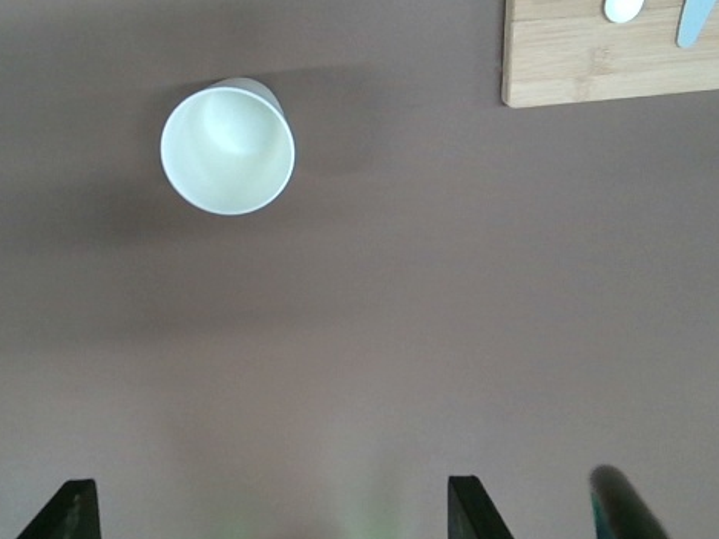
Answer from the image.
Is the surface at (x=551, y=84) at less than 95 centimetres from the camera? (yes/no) yes
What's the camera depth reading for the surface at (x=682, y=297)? 50.4 centimetres, roughly.
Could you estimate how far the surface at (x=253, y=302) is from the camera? About 47.6 centimetres from the camera.
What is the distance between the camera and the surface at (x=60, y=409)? The camera is 51.5 centimetres from the surface at (x=60, y=409).
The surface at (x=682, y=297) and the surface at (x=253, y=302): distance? Around 35.0 centimetres, point to point.
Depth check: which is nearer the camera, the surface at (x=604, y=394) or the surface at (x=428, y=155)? The surface at (x=428, y=155) is in front.
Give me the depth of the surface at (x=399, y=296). I'd estimate 48.3 centimetres.
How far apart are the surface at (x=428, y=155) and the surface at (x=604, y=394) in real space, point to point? It's about 28.5 centimetres.
